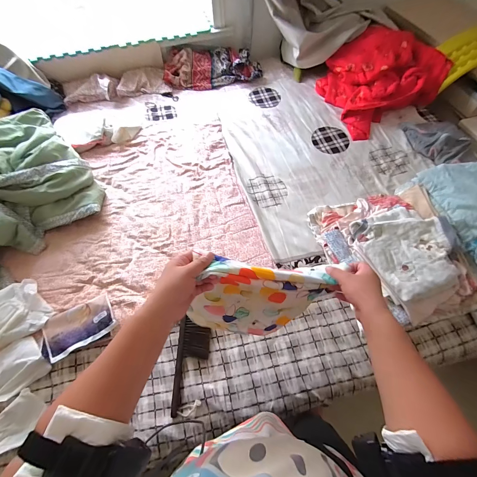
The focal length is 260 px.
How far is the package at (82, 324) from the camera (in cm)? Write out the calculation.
Edges: (41, 346), (111, 308)
Actual size ≈ 24.8 cm
Size in the image = sqrt((111 - 41)^2 + (346 - 308)^2) = 80 px
Distance from the camera = focal length * actual size / size in the image = 260 * 24.8 / 80 = 80.6 cm
